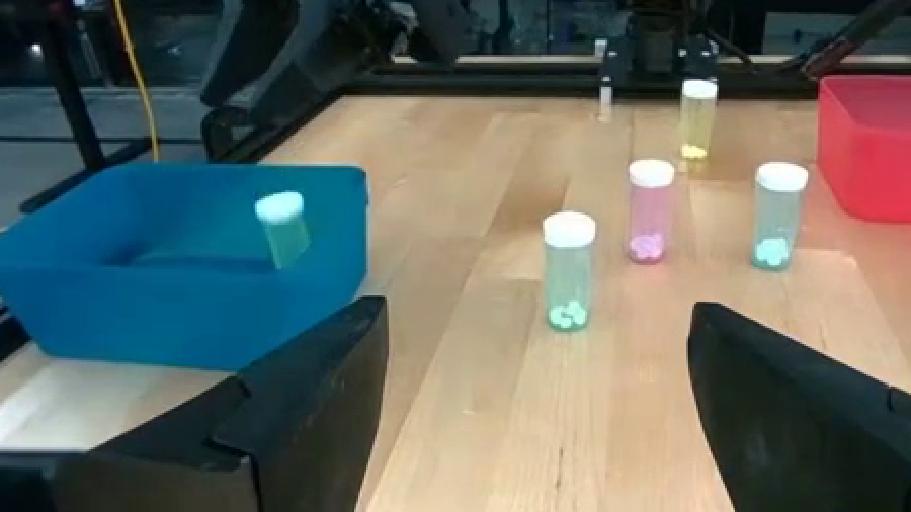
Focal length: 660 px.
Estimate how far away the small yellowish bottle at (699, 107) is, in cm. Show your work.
True size ≈ 6.9 cm
Endpoints: (699, 79), (699, 160)
Size in the image = 160 − 79 = 81 px
Distance = focal length × true size ÷ size in the image = 660 × 6.9 ÷ 81 = 56.2 cm
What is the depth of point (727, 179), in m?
0.526
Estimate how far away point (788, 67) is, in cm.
72.1
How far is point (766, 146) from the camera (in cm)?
58.4
